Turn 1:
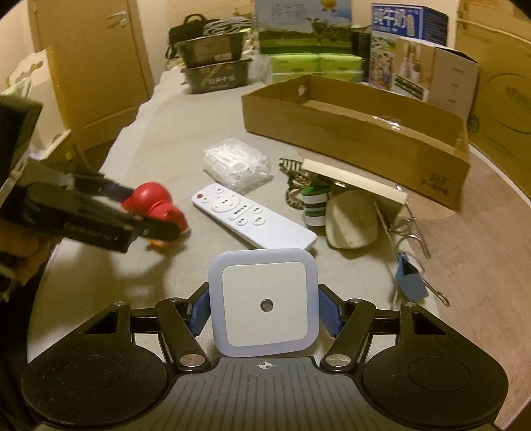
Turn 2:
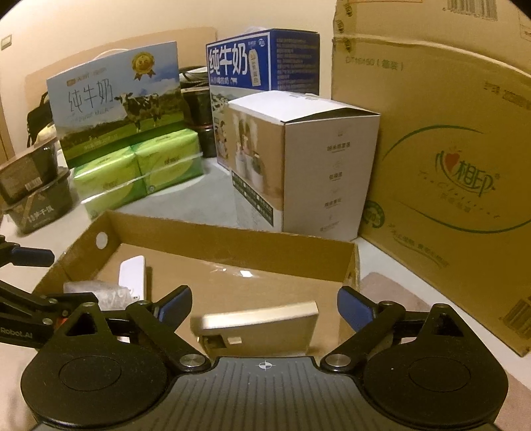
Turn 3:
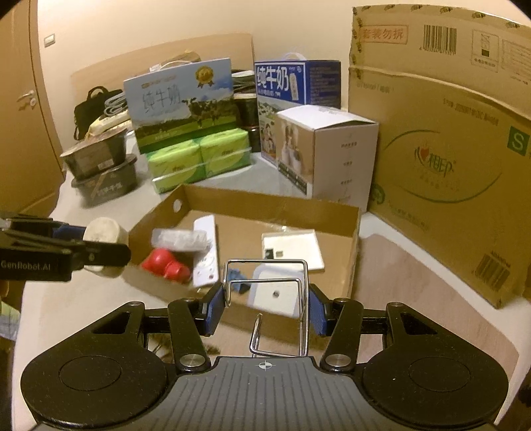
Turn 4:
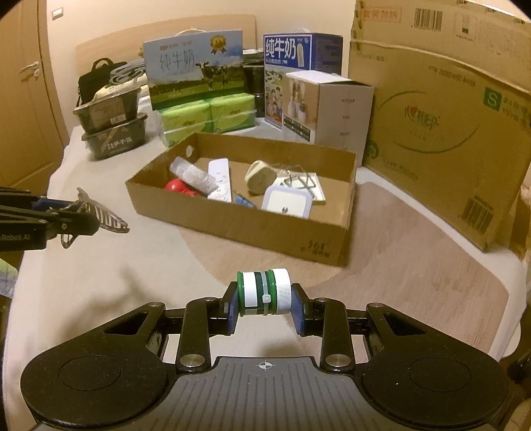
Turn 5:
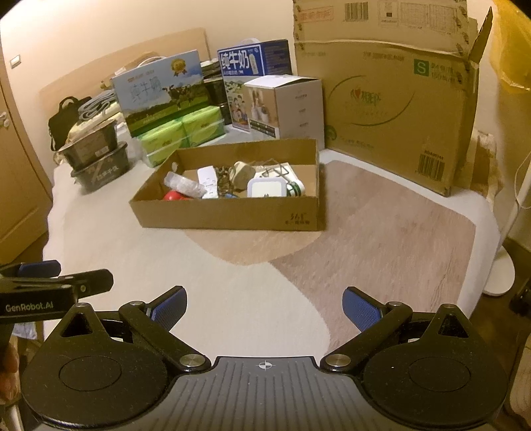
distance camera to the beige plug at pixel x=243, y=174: 0.463 metres
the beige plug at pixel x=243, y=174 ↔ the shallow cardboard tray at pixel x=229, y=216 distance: 0.117 metres
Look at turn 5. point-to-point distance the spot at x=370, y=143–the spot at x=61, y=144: 1.696 metres
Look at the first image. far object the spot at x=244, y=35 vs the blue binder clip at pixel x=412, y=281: the spot at x=244, y=35
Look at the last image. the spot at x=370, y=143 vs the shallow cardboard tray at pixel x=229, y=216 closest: the shallow cardboard tray at pixel x=229, y=216
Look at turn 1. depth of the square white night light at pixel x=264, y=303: 0.113 metres
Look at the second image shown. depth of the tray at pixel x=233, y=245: 0.279 metres
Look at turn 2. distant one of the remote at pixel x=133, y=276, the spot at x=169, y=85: the spot at x=169, y=85
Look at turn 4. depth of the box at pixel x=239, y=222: 0.303 metres
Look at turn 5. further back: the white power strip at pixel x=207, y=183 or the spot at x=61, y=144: the spot at x=61, y=144
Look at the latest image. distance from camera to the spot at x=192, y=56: 0.586 metres
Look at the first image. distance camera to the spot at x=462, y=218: 0.229 metres
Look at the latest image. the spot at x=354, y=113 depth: 0.461 metres
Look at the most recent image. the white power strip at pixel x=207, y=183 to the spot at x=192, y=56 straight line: 0.443 metres
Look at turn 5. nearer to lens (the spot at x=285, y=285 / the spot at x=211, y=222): the spot at x=285, y=285
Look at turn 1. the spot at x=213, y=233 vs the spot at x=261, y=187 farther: the spot at x=261, y=187
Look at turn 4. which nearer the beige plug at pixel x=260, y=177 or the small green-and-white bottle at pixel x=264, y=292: the small green-and-white bottle
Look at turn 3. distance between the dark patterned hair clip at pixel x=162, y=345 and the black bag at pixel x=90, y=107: 1.528 metres
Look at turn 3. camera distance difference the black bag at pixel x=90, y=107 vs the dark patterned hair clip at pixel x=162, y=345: 0.821 metres
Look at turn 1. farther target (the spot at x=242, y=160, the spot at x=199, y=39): the spot at x=199, y=39
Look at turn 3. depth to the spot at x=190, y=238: 0.346 metres
